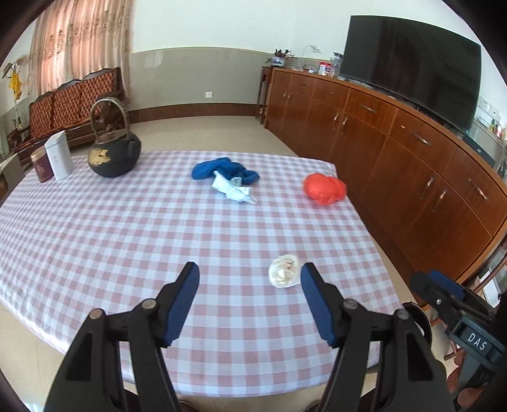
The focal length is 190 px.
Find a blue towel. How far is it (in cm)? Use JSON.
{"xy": [229, 169], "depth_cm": 38.4}
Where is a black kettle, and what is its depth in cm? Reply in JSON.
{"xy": [115, 152], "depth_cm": 33.6}
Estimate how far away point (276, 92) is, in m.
1.734
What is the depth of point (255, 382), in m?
0.148
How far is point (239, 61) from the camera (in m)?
1.884
